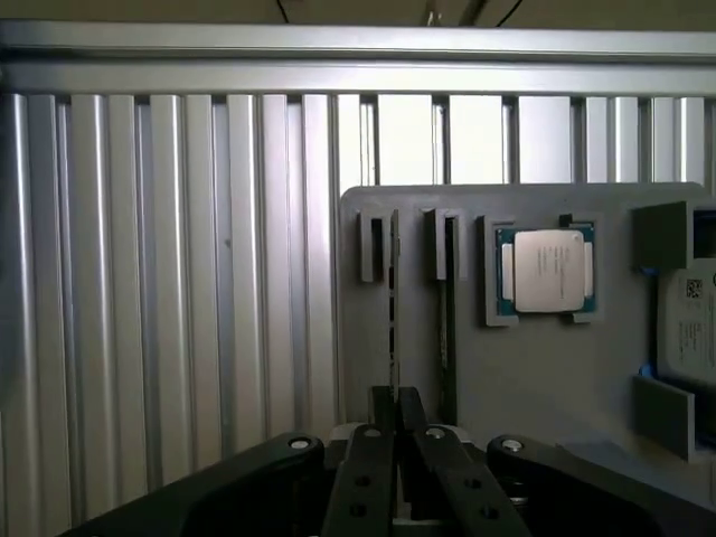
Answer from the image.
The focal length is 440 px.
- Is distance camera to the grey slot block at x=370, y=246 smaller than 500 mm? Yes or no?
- Yes
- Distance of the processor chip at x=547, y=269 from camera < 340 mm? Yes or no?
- Yes
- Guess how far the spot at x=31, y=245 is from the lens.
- ~229 mm
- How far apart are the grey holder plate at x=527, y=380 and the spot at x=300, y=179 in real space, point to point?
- ~165 mm
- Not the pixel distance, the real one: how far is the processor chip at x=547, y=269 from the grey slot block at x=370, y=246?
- ~92 mm
